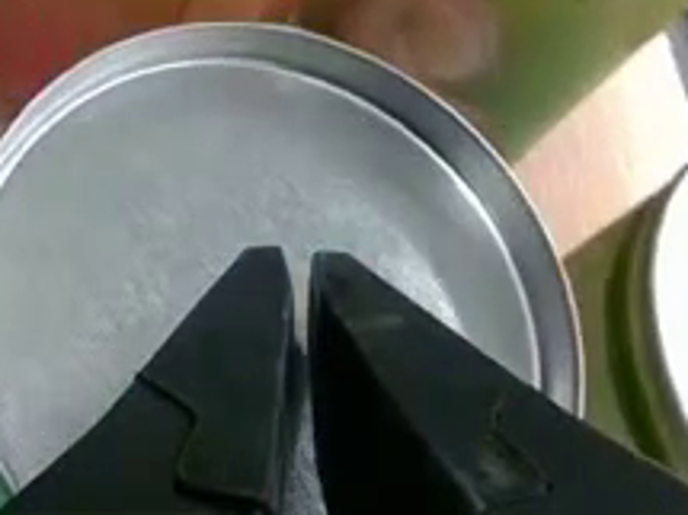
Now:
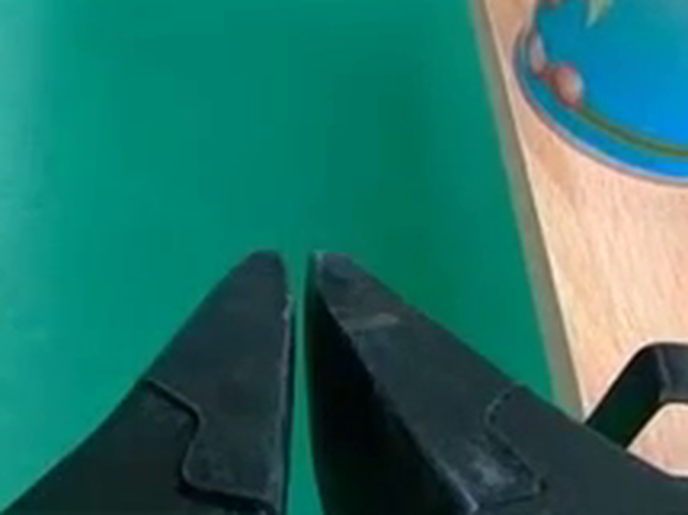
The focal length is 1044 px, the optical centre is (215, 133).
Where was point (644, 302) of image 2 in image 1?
out of view
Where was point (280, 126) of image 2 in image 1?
out of view
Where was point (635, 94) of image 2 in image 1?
out of view
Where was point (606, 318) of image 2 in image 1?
out of view
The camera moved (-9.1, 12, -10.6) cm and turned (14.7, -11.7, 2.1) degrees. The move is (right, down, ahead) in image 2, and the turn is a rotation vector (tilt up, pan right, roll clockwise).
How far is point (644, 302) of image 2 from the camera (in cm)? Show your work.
Same point in image 1: out of view, so can't triangulate
Depth: about 21.6 cm
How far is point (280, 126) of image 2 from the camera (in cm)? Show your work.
Same point in image 1: out of view, so can't triangulate
Depth: about 45.0 cm
